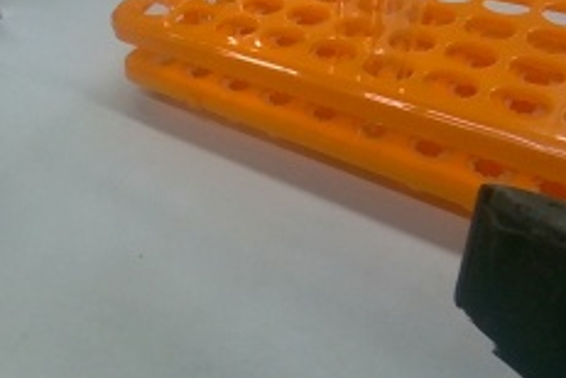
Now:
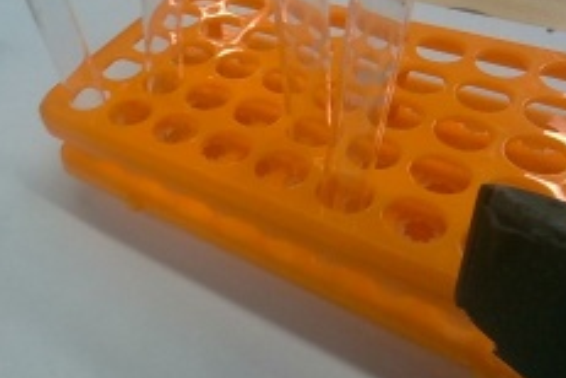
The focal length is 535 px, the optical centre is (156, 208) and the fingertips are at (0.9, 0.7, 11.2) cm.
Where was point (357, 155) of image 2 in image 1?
[400, 43]
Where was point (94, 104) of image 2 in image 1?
[162, 13]
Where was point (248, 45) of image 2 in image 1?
out of view
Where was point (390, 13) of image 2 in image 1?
out of view
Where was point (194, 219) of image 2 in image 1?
[249, 110]
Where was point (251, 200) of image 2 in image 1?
[302, 81]
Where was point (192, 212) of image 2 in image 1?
[246, 104]
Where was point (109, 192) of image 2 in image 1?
[168, 96]
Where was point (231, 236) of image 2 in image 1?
[281, 122]
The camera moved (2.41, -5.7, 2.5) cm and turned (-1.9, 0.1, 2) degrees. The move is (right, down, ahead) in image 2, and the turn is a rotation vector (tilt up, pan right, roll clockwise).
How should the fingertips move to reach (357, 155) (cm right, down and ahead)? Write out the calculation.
In image 1: (400, 43)
Lens distortion: small
Corrected for the turn = (400, 43) rotated by (1.9, -0.1, -2) degrees = (395, 15)
Parallax in y = 15 - 155 = -140 px
Pixels from centre = 15 - 208 = -193 px
Depth = (focal length * move down - pixels from centre * move ahead) / parallax = (535 * (-5.7) - (-193) * 2.5) / (-140) = (-3049.5 - (-482.5)) / (-140) = -2567 / (-140) = 18.3 cm
Right of the camera = (x - centre x) * depth / focal length = (357 - 156) * 18.3 / 535 = 6.9 cm
Down from the camera = (y - centre y) * depth / focal length = (155 - 208) * 18.3 / 535 = -1.8 cm
Offset = (right, down, depth) - fingertips = (6.9, -1.8, 18.3) - (0.9, 0.7, 11.2) = (6.0, -2.5, 7.1) cm
Between the fingers? no
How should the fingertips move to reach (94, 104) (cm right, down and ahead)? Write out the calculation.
In image 1: (162, 13)
Lens distortion: small
Corrected for the turn = (162, 13) rotated by (1.9, -0.1, -2) degrees = (154, -7)
Parallax in y = -7 - 104 = -111 px
Pixels from centre = -7 - 208 = -215 px
Depth = (focal length * move down - pixels from centre * move ahead) / parallax = (535 * (-5.7) - (-215) * 2.5) / (-111) = (-3049.5 - (-537.5)) / (-111) = -2512 / (-111) = 22.6 cm
Right of the camera = (x - centre x) * depth / focal length = (94 - 156) * 22.6 / 535 = -2.6 cm
Down from the camera = (y - centre y) * depth / focal length = (104 - 208) * 22.6 / 535 = -4.4 cm
Offset = (right, down, depth) - fingertips = (-2.6, -4.4, 22.6) - (0.9, 0.7, 11.2) = (-3.5, -5.1, 11.4) cm
Between the fingers? no
